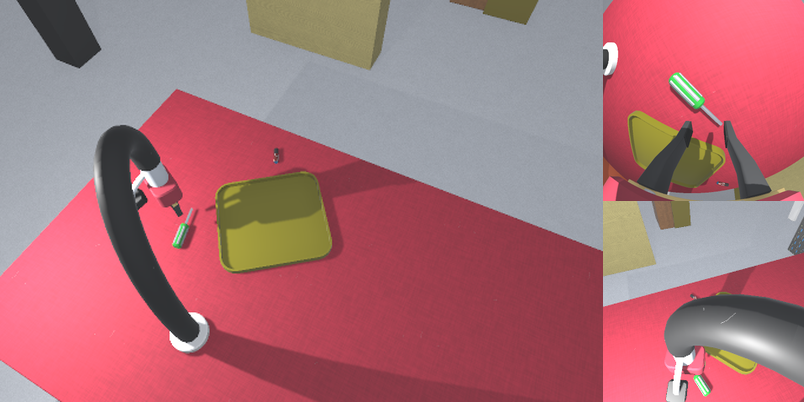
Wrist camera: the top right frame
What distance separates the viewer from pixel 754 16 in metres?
0.112

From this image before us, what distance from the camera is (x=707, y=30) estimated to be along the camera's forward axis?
0.135m

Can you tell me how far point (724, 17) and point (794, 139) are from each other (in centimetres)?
35.7

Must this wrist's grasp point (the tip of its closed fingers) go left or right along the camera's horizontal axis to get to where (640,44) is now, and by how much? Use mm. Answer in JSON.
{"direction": "left", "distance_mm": 141}

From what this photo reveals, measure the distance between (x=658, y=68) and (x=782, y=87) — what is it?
24.4cm

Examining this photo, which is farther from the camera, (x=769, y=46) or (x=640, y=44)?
(x=640, y=44)

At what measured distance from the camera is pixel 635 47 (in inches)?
6.15

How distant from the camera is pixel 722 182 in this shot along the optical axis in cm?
27.6

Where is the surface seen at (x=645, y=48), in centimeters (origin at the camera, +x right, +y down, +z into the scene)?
(-12.1, -10.3, 15.6)

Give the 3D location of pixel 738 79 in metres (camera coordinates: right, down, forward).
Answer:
(0.059, -0.036, 0.156)

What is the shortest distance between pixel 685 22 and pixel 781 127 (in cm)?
30.4

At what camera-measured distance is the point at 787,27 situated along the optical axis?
4.06 inches

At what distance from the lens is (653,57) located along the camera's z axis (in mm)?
161

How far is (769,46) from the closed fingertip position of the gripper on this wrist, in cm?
16.9

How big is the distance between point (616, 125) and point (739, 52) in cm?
42.5

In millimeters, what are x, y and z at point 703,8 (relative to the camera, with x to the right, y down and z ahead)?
(-7, -162, 120)

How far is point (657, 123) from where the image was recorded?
0.198 m

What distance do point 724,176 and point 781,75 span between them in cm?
34.6

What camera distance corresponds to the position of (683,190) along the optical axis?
361mm

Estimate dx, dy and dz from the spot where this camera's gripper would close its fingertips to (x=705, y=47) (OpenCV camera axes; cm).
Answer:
(-0.3, -11.7, 3.8)

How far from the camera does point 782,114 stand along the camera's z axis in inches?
6.50

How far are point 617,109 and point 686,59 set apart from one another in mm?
265
